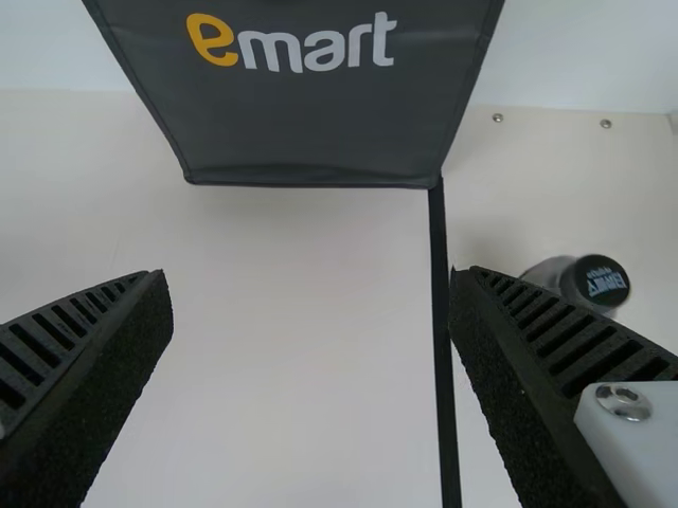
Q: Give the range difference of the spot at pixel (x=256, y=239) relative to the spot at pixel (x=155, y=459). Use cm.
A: about 8.7 cm
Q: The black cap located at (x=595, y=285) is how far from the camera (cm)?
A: about 27.4 cm
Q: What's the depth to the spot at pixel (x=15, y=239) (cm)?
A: about 45.9 cm
